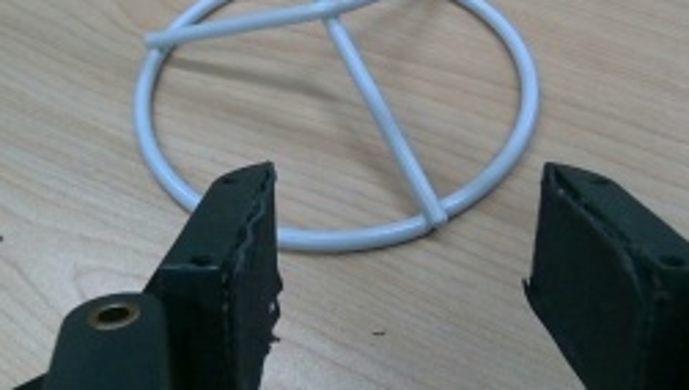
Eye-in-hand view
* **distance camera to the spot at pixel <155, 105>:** 8 in
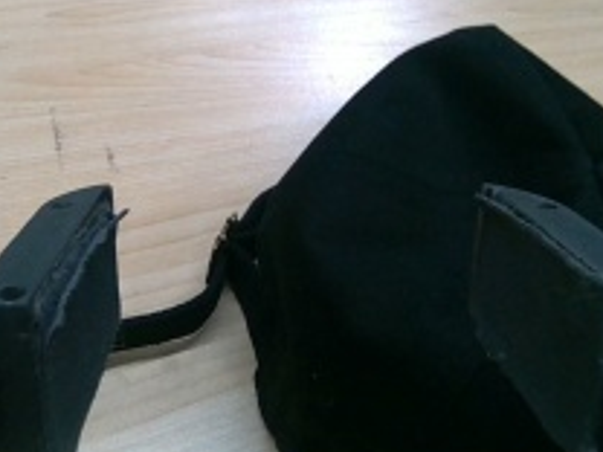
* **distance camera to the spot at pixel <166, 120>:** 11 in
